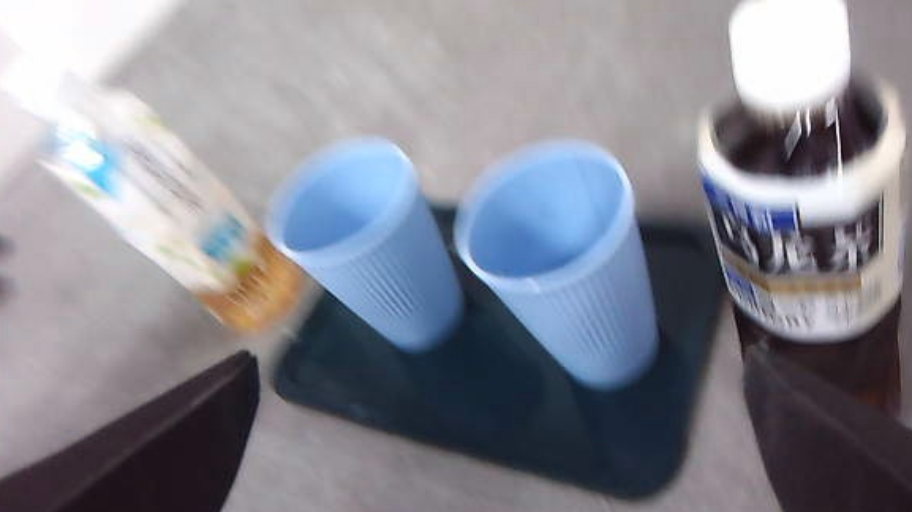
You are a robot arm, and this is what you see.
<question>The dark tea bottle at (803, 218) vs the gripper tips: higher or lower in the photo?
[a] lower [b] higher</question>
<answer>b</answer>
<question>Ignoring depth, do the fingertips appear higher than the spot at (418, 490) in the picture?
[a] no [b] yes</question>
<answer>b</answer>
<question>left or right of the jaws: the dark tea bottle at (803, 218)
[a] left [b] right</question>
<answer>b</answer>
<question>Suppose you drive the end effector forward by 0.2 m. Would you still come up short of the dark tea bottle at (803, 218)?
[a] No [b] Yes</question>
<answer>a</answer>
